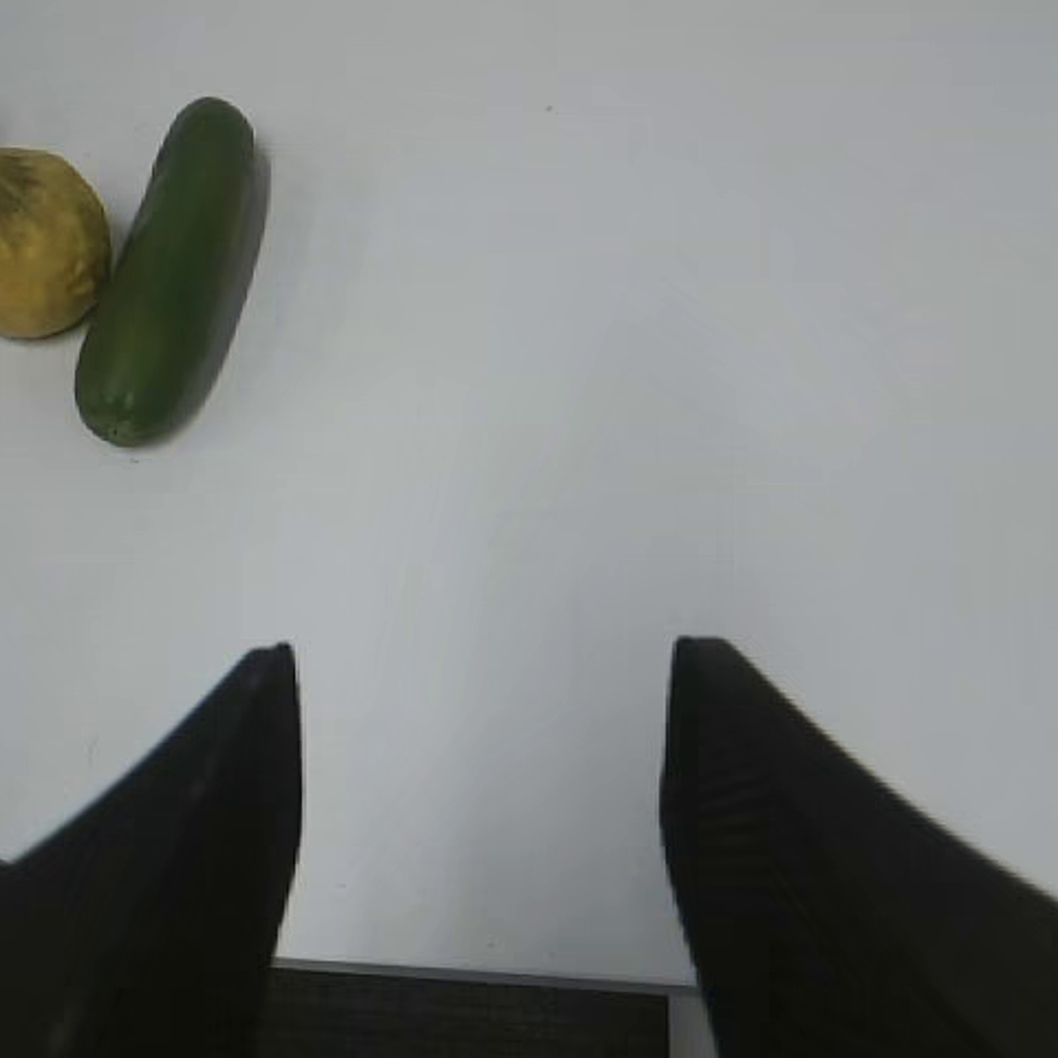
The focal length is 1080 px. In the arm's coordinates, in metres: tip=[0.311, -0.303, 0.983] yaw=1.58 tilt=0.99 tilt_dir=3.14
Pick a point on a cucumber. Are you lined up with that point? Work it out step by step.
Cucumber: at (157, 342)
Going straight down, the gripper lands at: (456, 994)
Gap right in the image: about -0.108 m
Gap up in the image: about 0.212 m
Image right, in the arm's axes = (cos(yaw), sin(yaw)) = (cos(1.58), sin(1.58)) = (-0.009, 1.000)
Image up, in the arm's axes = (-sin(yaw), cos(yaw)) = (-1.000, -0.009)
Move = gap right * image right + gap up * image up = -0.108 * (-0.009, 1.000) + 0.212 * (-1.000, -0.009) = (-0.211, -0.110) m
Target = tip + move = (0.311, -0.303) + (-0.211, -0.110) = (0.100, -0.413) m
Distance to move = sqrt((-0.211)^2 + (-0.110)^2) = 0.238 m
Lined up (within 0.02 m)? 0.238 >= 0.02, so no
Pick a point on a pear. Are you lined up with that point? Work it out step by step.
Pear: at (14, 221)
Going straight down, the gripper lands at: (456, 994)
Gap right in the image: about -0.160 m
Gap up in the image: about 0.252 m
Image right, in the arm's axes = (cos(yaw), sin(yaw)) = (cos(1.58), sin(1.58)) = (-0.009, 1.000)
Image up, in the arm's axes = (-sin(yaw), cos(yaw)) = (-1.000, -0.009)
Move = gap right * image right + gap up * image up = -0.160 * (-0.009, 1.000) + 0.252 * (-1.000, -0.009) = (-0.251, -0.162) m
Target = tip + move = (0.311, -0.303) + (-0.251, -0.162) = (0.060, -0.465) m
Distance to move = sqrt((-0.251)^2 + (-0.162)^2) = 0.299 m
Lined up (within 0.02 m)? 0.299 >= 0.02, so no
